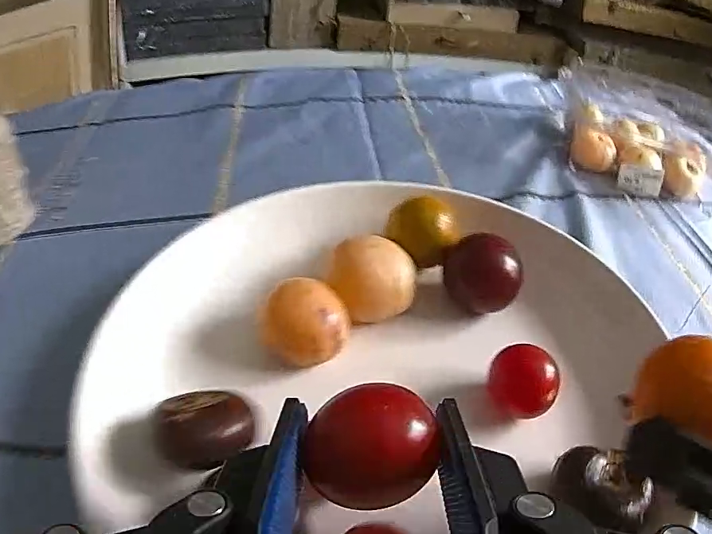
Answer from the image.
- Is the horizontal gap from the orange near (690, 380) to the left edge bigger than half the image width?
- Yes
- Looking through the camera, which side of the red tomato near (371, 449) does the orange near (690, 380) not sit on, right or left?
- Left
